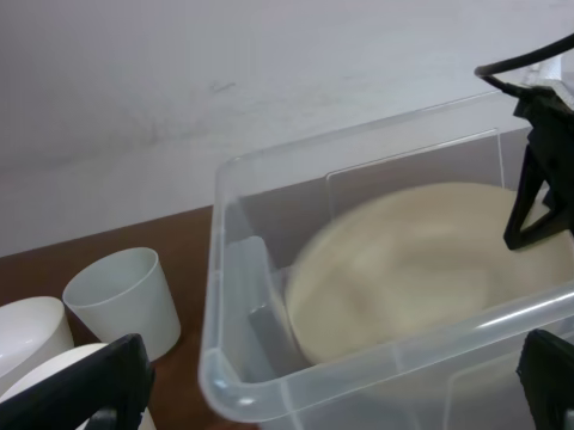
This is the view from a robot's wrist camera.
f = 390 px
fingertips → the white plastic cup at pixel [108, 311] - 26.9 centimeters
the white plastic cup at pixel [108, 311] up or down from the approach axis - down
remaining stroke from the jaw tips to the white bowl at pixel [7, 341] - 20.6 centimeters
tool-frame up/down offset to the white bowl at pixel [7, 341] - 19.7 centimeters down
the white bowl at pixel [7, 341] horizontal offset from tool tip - 31.8 centimeters to the left
